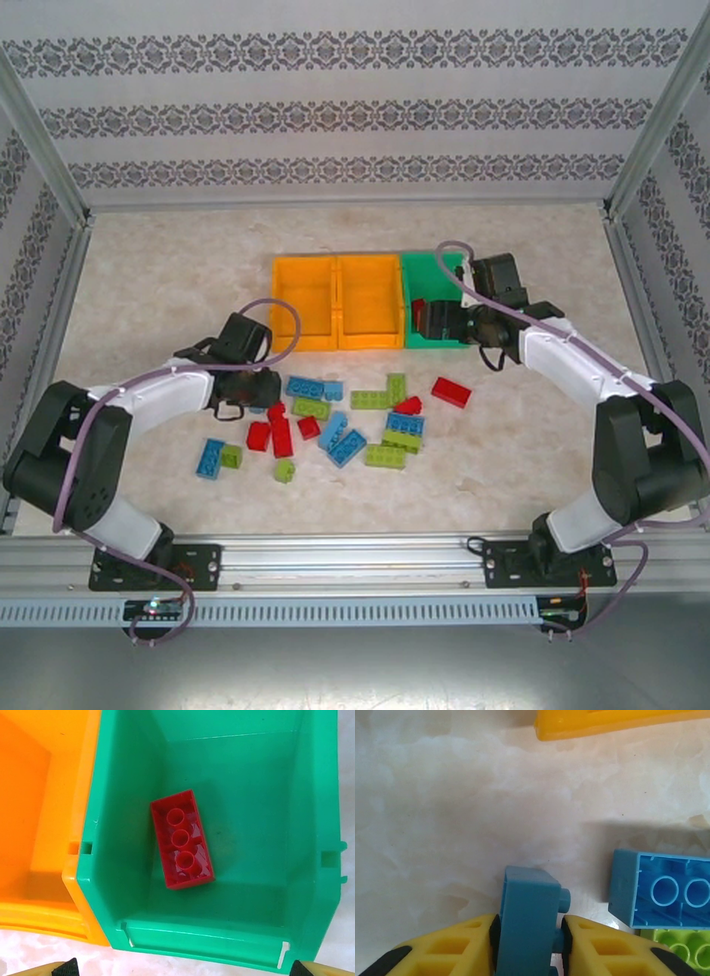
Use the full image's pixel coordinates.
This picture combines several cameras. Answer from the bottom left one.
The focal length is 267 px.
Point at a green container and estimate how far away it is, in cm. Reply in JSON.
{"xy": [201, 936], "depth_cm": 15.1}
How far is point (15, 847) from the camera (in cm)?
22.1
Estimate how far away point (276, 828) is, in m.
0.189
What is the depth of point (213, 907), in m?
0.193
